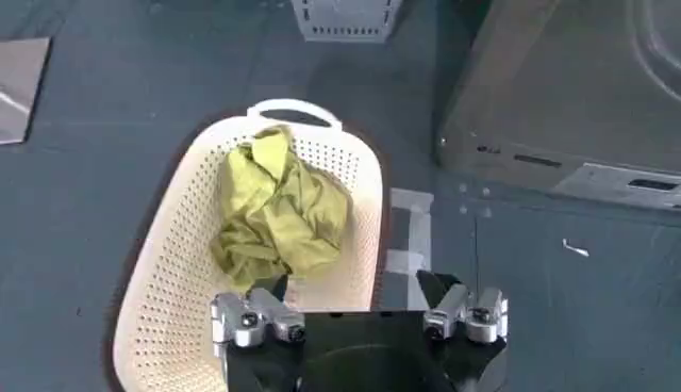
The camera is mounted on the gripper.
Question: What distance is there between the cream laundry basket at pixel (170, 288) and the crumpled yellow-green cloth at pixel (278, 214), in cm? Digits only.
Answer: 17.2

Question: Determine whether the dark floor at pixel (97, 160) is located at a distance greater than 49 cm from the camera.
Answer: Yep

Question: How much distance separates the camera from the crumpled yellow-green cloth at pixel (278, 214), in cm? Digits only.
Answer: 52.3

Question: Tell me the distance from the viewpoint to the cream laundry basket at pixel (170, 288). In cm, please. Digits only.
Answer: 44.8

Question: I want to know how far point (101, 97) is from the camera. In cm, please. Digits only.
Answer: 76.5

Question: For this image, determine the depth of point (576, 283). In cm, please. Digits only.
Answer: 60.5

